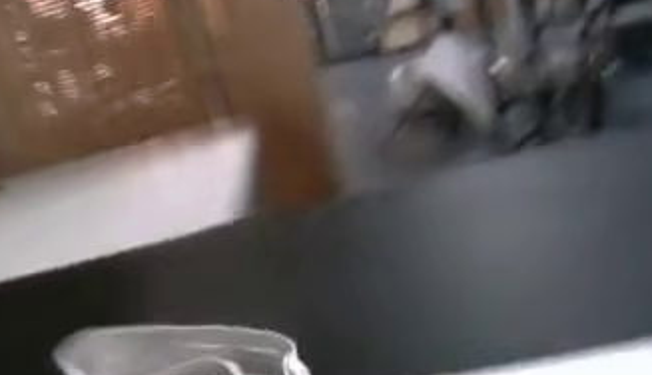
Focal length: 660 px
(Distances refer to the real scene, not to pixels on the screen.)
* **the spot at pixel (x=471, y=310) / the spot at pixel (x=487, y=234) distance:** 104 mm
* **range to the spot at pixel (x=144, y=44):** 1331 mm
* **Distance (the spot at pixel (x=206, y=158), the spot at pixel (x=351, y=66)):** 5217 mm
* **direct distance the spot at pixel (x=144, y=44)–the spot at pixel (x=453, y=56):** 2428 mm
